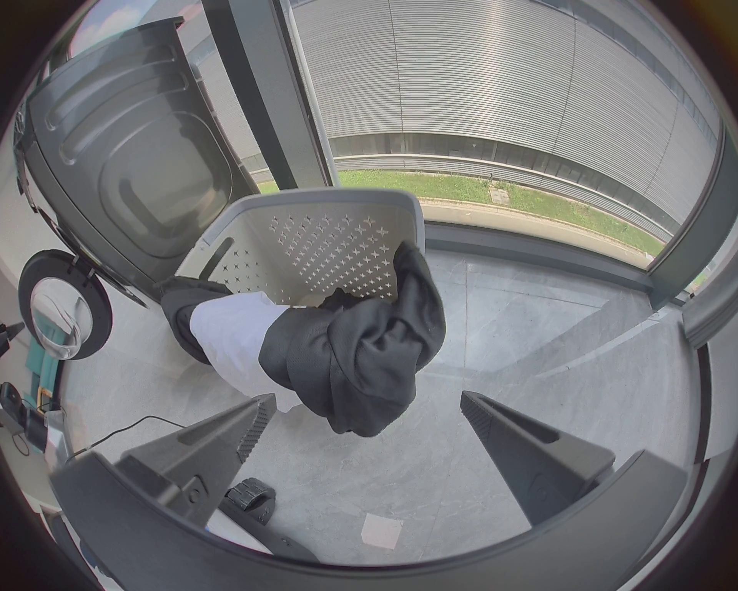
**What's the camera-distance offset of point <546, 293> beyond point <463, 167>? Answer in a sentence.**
It's 0.087 m deeper.

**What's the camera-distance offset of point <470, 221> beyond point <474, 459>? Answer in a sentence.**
It's 0.236 m deeper.

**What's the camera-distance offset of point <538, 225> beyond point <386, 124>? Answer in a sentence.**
It's 0.083 m deeper.

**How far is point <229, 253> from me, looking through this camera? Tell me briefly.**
Somewhere near 0.370 m.

